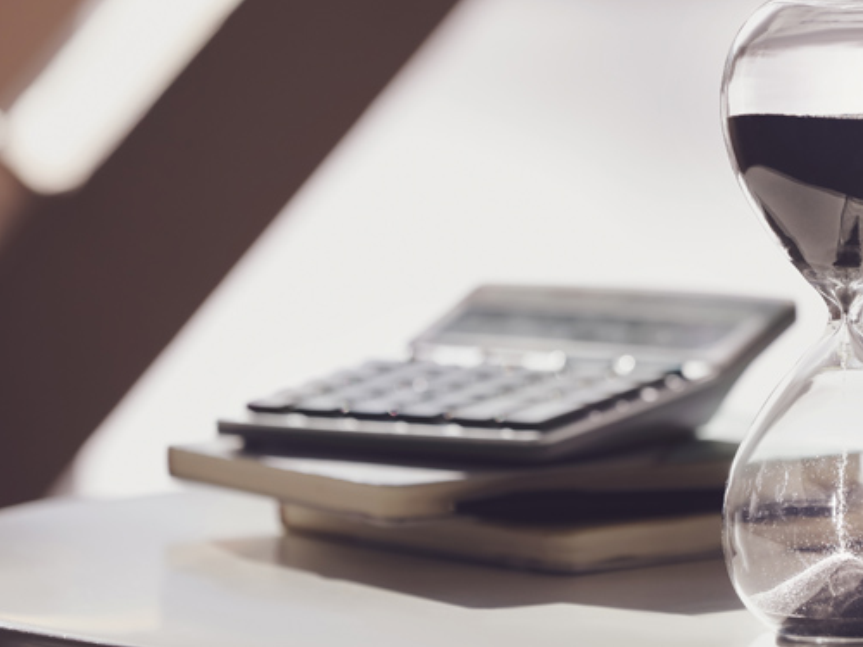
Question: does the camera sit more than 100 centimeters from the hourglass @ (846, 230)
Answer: No.

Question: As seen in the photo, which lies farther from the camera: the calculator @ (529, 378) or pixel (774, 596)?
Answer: The calculator @ (529, 378).

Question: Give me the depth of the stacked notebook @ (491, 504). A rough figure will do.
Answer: 70 centimeters.

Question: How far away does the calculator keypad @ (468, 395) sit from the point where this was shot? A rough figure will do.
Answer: 73 centimeters.

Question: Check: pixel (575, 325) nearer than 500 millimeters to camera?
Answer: No.

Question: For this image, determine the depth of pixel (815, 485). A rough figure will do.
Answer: 59 centimeters.

